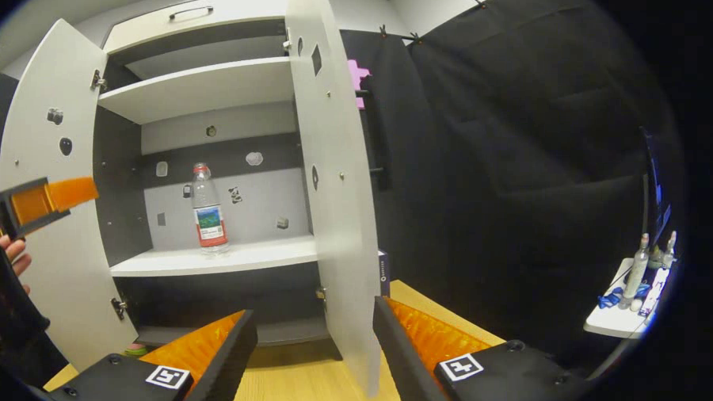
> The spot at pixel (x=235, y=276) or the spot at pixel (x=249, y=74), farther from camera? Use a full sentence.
Comparing how far the spot at pixel (x=235, y=276) and the spot at pixel (x=249, y=74) are from the camera, the farther is the spot at pixel (x=235, y=276).
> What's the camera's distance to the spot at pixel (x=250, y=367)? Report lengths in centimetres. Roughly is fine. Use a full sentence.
The distance from the camera to the spot at pixel (x=250, y=367) is 57 cm.
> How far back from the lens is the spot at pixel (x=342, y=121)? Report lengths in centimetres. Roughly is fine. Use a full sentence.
Measured from the camera, the spot at pixel (x=342, y=121) is 25 cm away.
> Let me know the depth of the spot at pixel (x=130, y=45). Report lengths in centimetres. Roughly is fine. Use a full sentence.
The depth of the spot at pixel (x=130, y=45) is 32 cm.
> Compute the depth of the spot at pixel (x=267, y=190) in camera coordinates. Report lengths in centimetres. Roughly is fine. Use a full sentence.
The camera is separated from the spot at pixel (x=267, y=190) by 79 cm.
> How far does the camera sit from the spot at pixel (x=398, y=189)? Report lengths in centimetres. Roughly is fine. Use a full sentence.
The camera sees the spot at pixel (x=398, y=189) at a depth of 112 cm.
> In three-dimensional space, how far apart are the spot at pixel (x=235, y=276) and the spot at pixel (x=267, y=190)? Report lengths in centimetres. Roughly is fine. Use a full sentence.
A straight line from the spot at pixel (x=235, y=276) to the spot at pixel (x=267, y=190) would be 37 cm long.
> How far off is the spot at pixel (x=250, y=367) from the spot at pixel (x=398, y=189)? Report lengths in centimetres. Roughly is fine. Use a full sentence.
As the crow flies, the spot at pixel (x=398, y=189) to the spot at pixel (x=250, y=367) is 97 cm.
